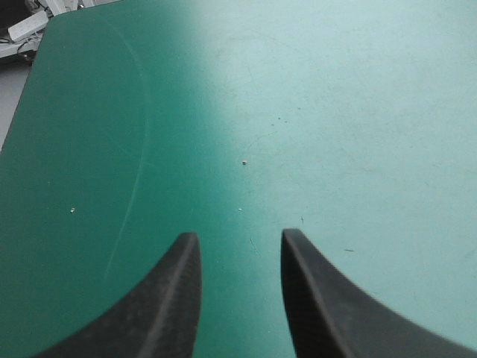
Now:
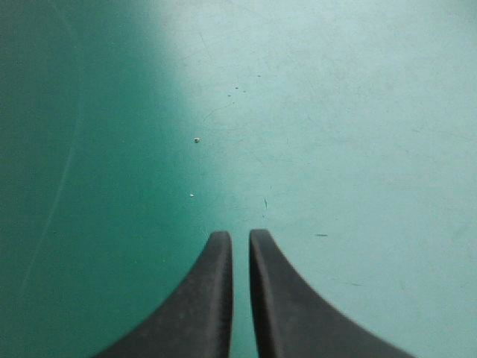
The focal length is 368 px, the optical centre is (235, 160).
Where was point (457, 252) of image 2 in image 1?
[464, 272]
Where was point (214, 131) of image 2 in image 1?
[259, 155]
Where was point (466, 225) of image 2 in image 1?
[473, 250]
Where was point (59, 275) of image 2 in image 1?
[133, 267]
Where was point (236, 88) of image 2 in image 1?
[279, 118]
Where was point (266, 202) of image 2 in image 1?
[302, 219]
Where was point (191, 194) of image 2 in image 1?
[240, 208]
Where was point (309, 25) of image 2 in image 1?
[345, 64]
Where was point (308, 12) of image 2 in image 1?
[345, 51]
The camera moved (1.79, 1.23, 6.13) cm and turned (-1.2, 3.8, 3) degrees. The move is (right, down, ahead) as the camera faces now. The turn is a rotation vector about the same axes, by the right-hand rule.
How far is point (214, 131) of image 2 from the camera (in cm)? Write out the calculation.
Same point in image 1: (259, 155)
Lens distortion: small
Corrected for the turn = (259, 155) rotated by (1.2, -3.8, -3) degrees = (234, 147)
Shift in x = 234 - 214 = 20 px
Pixels from centre = 234 - 235 = -1 px
Depth = (focal length * move right - pixels from centre * move ahead) / shift = (368 * 1.79 - (-1) * 6.13) / 20 = (658.72 - (-6.13)) / 20 = 664.85 / 20 = 33.2 cm
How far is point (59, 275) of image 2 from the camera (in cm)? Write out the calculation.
Same point in image 1: (133, 267)
Lens distortion: small
Corrected for the turn = (133, 267) rotated by (1.2, -3.8, -3) degrees = (113, 267)
Shift in x = 113 - 59 = 54 px
Pixels from centre = 113 - 235 = -122 px
Depth = (focal length * move right - pixels from centre * move ahead) / shift = (368 * 1.79 - (-122) * 6.13) / 54 = (658.72 - (-747.86)) / 54 = 1406.58 / 54 = 26.0 cm
